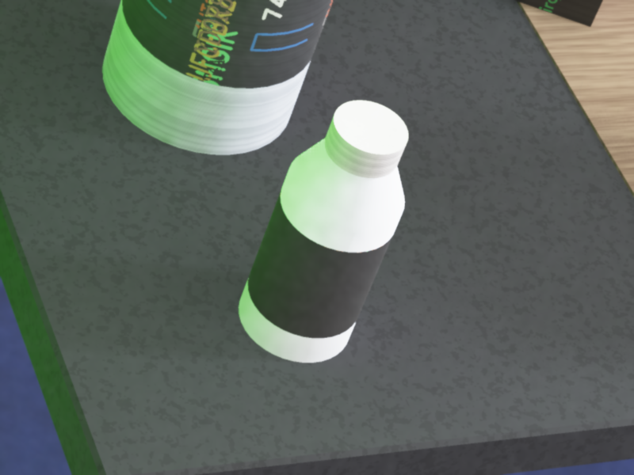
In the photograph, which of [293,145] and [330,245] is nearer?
[330,245]

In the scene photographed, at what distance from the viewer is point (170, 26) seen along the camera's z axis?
1032mm

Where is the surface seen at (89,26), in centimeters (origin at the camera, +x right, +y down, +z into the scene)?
(-10.4, -9.6, 111.2)

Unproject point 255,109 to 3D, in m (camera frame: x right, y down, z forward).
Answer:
(-0.027, -0.056, 1.061)

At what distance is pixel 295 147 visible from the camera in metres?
1.092

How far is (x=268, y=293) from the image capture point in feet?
3.223

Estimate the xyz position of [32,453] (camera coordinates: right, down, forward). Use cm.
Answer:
(-24.0, 18.3, 206.2)

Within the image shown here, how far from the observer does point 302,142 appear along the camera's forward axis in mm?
1096

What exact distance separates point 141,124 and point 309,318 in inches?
5.62

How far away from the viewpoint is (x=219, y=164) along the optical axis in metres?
1.070

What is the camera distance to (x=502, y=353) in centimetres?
103.5

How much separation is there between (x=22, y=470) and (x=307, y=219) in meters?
1.140

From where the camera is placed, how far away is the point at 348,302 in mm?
979

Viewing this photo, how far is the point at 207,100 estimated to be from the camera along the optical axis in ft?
3.448

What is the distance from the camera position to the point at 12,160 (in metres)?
1.035

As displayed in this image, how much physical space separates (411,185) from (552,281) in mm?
77

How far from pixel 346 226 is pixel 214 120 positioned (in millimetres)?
135

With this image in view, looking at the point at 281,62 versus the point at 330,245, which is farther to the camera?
the point at 281,62

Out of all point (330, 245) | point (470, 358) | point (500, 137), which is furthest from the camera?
point (500, 137)

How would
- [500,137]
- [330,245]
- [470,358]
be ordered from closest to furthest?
[330,245] → [470,358] → [500,137]

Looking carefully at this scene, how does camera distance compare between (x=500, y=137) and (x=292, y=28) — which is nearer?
(x=292, y=28)

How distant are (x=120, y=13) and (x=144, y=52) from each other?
28mm
